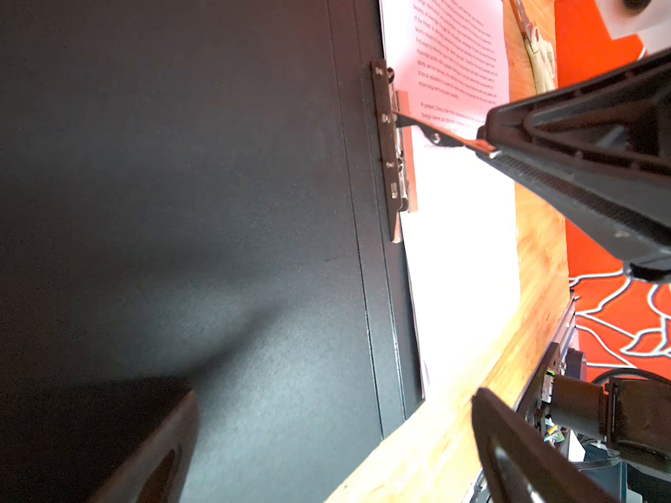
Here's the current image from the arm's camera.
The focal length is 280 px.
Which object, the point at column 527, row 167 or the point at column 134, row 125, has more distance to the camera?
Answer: the point at column 527, row 167
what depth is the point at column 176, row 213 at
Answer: approx. 0.092 m
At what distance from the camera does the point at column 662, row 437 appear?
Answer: approx. 0.325 m
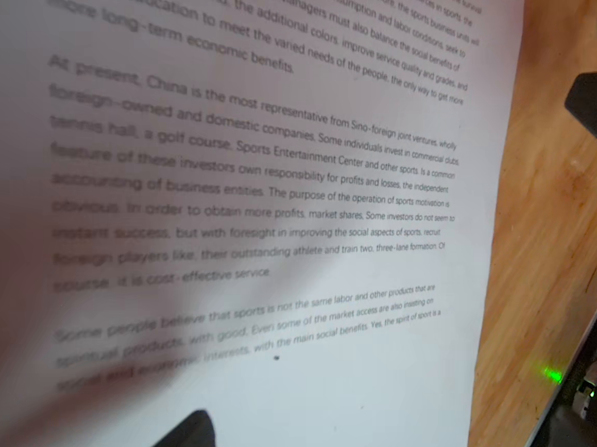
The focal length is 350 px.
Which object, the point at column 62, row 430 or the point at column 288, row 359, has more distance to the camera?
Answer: the point at column 288, row 359
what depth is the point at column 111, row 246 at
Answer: approx. 0.103 m
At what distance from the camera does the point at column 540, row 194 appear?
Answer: approx. 0.183 m
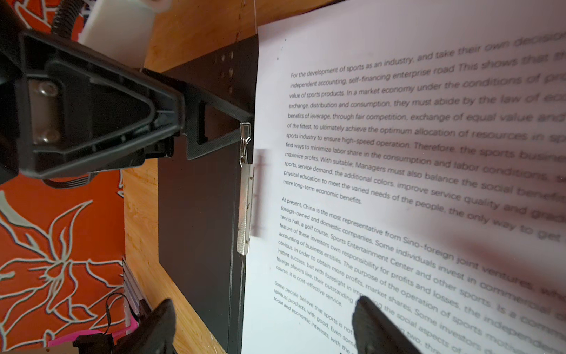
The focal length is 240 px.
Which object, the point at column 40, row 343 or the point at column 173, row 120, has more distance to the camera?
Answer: the point at column 40, row 343
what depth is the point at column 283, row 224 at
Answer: approx. 0.189 m
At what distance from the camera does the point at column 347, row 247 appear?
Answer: approx. 0.152 m
